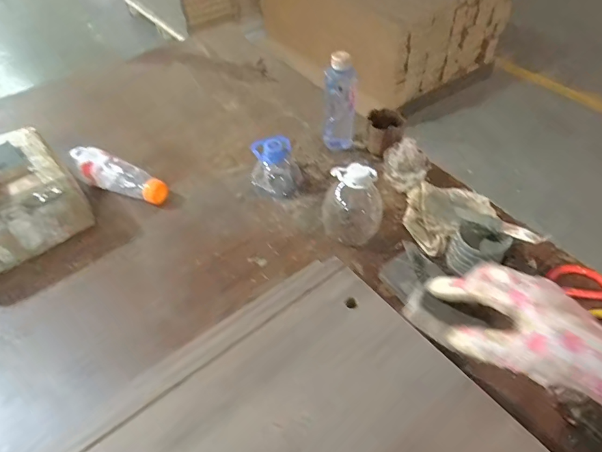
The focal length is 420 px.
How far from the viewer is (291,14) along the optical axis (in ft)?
7.155

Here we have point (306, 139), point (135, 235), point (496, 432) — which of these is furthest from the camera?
point (306, 139)

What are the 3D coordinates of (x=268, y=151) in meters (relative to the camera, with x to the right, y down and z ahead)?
(-0.053, -0.122, 0.687)

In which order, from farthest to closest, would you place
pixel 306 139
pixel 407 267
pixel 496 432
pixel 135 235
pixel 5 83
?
pixel 5 83
pixel 306 139
pixel 135 235
pixel 407 267
pixel 496 432

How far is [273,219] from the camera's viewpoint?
69.2 centimetres

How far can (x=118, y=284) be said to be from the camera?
0.613m

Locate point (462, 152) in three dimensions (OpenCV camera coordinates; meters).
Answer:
(0.770, -0.352, 1.971)

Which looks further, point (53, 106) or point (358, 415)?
point (53, 106)

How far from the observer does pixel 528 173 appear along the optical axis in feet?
6.033

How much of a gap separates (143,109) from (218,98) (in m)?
0.158

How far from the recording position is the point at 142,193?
2.277 feet

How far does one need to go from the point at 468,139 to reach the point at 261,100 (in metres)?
1.439

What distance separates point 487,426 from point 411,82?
1910 mm

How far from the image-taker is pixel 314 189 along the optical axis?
0.733 m

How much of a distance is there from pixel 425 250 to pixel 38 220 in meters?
0.569

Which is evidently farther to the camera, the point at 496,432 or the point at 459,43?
the point at 459,43

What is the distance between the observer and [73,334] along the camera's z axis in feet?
1.846

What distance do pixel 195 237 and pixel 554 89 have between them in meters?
2.230

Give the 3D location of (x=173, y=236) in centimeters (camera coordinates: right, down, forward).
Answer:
(-20.0, 1.7, 66.4)

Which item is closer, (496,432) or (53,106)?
(496,432)

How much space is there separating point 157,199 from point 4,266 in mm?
231

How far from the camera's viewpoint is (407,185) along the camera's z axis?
713 mm

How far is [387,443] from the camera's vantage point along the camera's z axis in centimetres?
37.6
